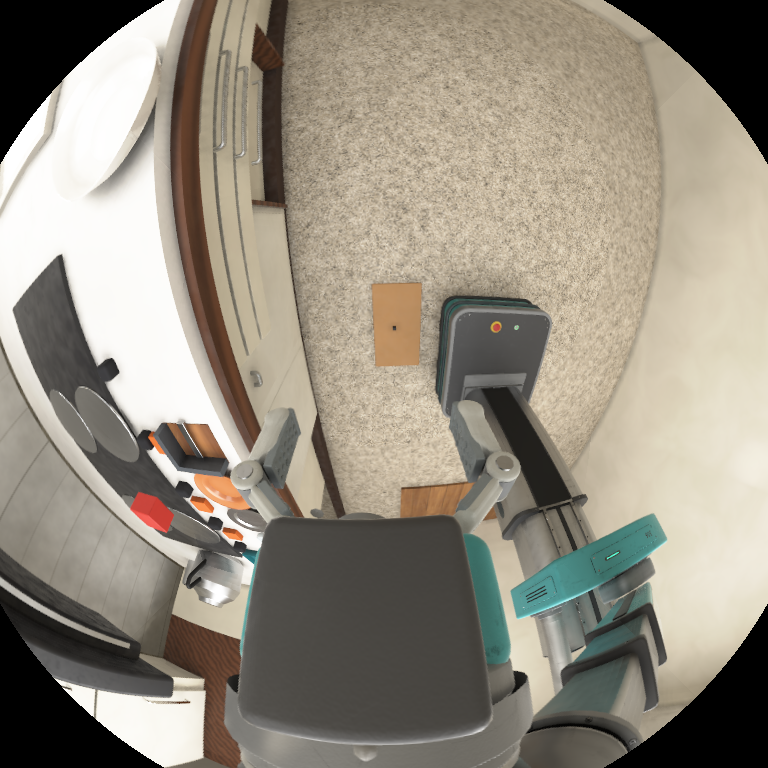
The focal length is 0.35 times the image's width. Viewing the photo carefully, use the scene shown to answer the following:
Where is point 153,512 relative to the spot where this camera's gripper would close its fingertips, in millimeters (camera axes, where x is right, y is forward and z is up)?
(-322, 126, -167)

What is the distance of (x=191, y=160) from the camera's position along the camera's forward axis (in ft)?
0.658

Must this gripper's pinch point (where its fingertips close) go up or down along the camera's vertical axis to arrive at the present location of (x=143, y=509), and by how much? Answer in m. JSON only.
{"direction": "down", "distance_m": 0.164}

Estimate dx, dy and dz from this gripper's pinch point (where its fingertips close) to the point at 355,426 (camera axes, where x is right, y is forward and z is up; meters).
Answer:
(-0.173, 1.524, -0.250)

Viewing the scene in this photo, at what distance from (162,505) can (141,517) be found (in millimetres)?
46

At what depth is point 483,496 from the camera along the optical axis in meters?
0.074

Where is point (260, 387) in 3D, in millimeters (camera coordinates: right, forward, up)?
(-372, 744, -11)

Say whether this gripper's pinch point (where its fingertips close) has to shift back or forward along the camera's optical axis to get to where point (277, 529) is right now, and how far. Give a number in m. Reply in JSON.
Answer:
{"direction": "back", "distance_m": 0.085}

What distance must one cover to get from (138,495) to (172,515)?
0.063m

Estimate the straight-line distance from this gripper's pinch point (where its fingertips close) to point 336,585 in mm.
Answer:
92

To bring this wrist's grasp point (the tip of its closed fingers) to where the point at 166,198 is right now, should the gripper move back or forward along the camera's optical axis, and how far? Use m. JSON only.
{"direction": "forward", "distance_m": 0.080}

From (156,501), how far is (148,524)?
0.059 m

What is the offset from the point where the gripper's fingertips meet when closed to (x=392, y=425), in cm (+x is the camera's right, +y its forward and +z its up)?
(5.8, 152.9, -24.4)

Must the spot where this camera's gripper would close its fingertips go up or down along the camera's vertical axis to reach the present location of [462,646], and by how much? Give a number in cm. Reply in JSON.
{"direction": "down", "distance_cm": 1.6}

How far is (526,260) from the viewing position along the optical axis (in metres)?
1.084

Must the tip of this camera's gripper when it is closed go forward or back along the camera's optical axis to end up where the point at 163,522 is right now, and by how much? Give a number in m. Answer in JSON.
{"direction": "forward", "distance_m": 0.141}

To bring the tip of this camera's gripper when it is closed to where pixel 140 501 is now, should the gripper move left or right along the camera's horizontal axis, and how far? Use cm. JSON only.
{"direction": "left", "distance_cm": 35.4}

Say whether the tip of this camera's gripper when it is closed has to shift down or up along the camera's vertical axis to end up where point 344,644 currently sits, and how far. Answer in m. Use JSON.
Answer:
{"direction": "down", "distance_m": 0.016}

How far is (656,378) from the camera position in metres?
1.127

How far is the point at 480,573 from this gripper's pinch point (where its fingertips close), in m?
0.083
